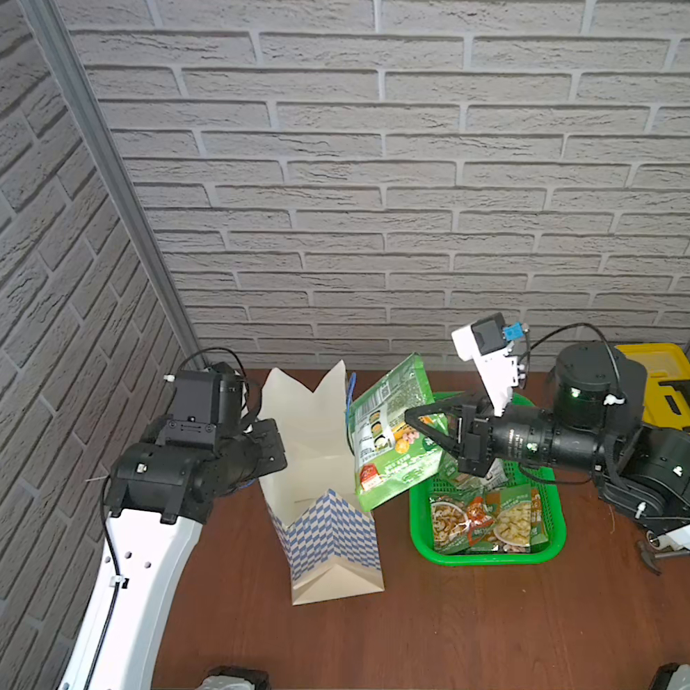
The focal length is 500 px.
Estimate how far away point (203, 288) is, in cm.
108.8
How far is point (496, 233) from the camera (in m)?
0.99
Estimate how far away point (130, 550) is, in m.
0.41
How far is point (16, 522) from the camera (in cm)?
68.9
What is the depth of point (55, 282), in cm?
75.6
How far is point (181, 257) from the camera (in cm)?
103.5
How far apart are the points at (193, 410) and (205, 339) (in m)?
0.80
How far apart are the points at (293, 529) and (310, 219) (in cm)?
62.4
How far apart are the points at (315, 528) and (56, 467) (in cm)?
42.3
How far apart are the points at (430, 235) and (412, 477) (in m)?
0.63
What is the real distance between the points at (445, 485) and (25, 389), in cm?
70.6
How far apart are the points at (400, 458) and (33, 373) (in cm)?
56.4
